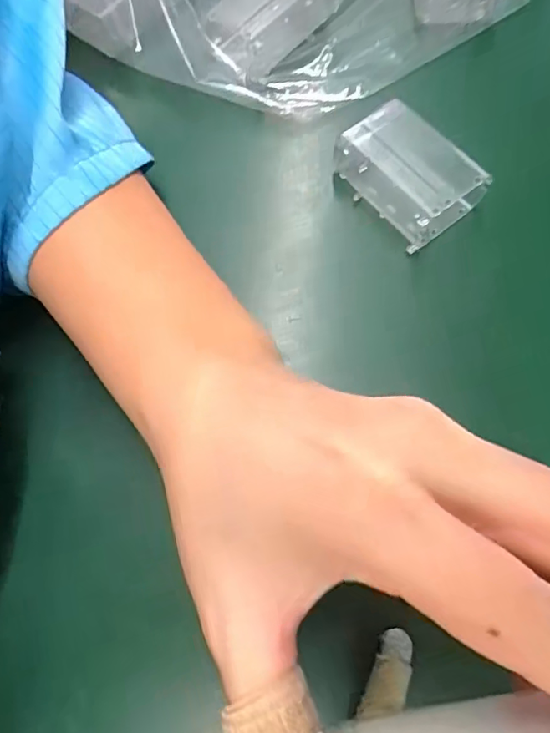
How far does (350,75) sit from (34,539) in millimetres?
248

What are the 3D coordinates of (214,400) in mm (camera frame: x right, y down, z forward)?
(-17, 9, 146)

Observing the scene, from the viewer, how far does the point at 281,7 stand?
0.242 meters

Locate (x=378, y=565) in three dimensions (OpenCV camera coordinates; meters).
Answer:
(0.020, 0.038, 0.101)

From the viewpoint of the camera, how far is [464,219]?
0.228 m

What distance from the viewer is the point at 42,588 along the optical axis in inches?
7.58

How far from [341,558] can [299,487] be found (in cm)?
1.6

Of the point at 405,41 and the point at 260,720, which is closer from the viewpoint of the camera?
the point at 260,720

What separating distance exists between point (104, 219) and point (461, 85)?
0.192 meters

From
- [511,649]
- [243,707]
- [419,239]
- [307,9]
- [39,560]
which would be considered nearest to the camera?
[511,649]

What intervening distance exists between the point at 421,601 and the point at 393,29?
0.276 meters

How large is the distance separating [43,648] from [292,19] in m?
0.285

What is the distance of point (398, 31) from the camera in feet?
0.875

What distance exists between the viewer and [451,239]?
22.5 cm

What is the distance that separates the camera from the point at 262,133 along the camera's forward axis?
259 millimetres

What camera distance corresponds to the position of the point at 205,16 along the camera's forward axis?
0.253 metres

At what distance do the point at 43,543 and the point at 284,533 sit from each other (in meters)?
0.128

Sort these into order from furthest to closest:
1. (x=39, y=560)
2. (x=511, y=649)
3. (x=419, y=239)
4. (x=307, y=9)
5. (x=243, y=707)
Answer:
(x=307, y=9) > (x=419, y=239) > (x=39, y=560) > (x=243, y=707) > (x=511, y=649)

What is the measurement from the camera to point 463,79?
0.847 feet

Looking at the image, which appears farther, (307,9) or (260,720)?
(307,9)

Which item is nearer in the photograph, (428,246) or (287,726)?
(287,726)

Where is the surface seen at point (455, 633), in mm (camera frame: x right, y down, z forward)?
(34, 51, 100)

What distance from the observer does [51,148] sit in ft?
0.563
